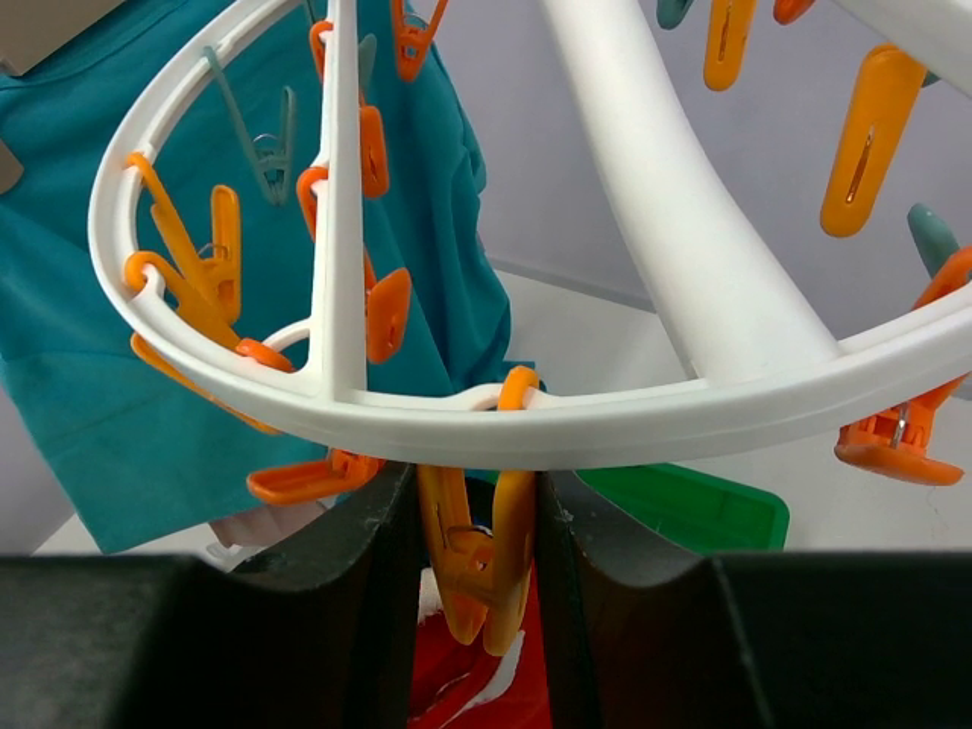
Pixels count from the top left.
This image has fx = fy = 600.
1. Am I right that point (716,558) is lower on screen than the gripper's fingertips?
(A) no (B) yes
B
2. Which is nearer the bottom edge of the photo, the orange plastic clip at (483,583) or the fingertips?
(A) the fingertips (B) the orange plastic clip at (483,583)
B
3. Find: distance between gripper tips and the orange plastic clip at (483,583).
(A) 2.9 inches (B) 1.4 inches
B
